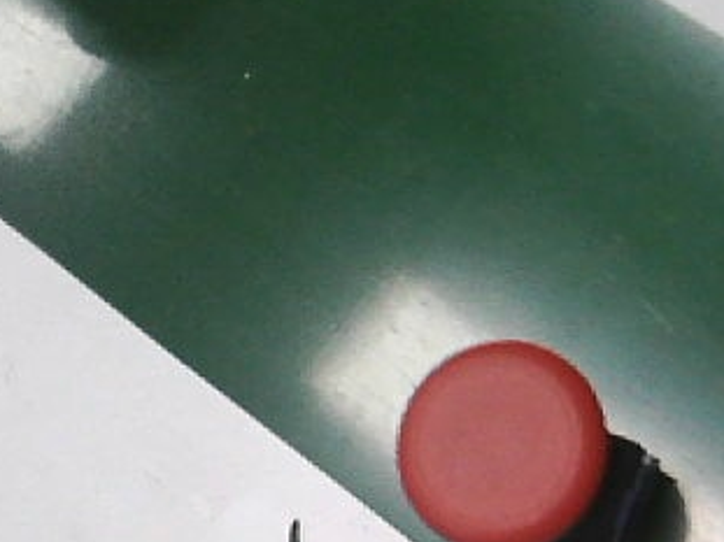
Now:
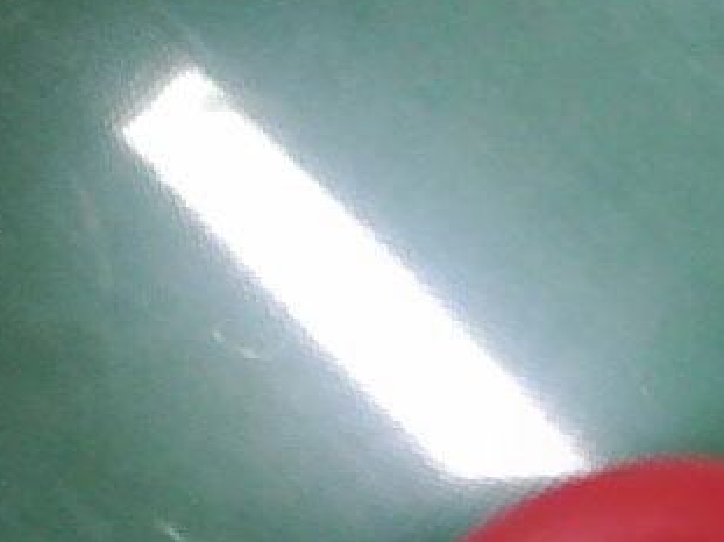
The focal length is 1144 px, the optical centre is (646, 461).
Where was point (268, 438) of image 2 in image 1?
out of view
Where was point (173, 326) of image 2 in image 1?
out of view
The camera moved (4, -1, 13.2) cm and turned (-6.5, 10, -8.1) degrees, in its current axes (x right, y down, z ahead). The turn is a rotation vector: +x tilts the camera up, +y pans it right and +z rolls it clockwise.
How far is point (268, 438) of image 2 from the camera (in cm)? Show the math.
In image 1: out of view, so can't triangulate
Depth by eye ~ 13.5 cm
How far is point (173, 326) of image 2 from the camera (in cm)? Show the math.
In image 1: out of view, so can't triangulate
Depth by eye ~ 13.5 cm
